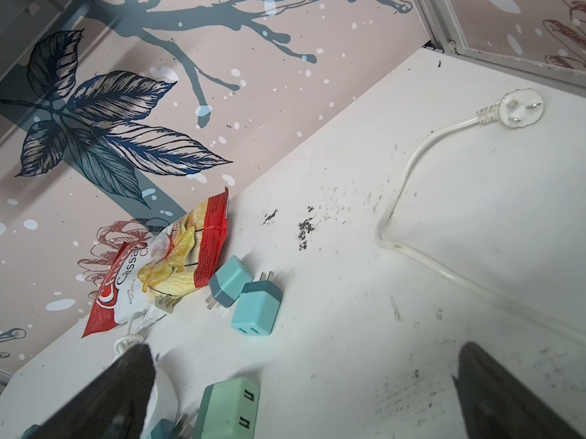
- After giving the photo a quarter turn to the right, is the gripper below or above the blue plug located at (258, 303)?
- Below.
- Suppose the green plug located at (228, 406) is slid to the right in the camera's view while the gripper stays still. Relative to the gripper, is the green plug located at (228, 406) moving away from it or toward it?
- Toward it.
